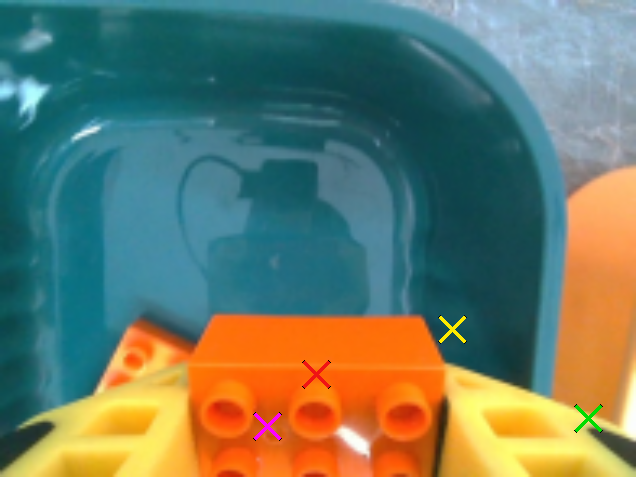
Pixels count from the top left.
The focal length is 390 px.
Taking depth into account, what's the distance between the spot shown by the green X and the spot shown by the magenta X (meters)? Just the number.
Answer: 0.056
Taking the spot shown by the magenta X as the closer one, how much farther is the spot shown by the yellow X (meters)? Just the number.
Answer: 0.055
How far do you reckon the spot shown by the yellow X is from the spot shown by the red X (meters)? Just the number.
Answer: 0.074
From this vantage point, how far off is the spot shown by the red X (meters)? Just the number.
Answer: 0.069
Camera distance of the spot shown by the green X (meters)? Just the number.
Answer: 0.066
